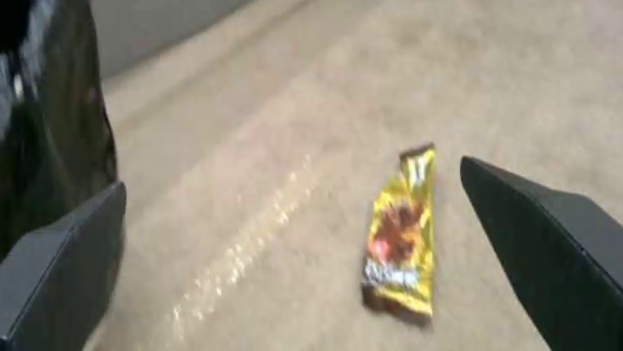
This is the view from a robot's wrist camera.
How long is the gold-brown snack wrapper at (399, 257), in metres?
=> 0.193 metres
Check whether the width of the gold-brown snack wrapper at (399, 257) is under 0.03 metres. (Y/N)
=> N
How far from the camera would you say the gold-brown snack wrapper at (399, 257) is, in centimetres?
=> 46.0 centimetres
